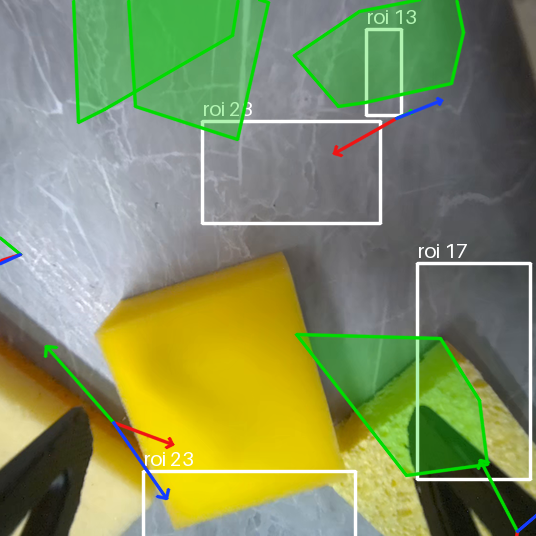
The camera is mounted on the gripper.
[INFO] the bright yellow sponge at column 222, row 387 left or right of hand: left
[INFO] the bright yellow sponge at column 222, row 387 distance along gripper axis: 2.4 centimetres
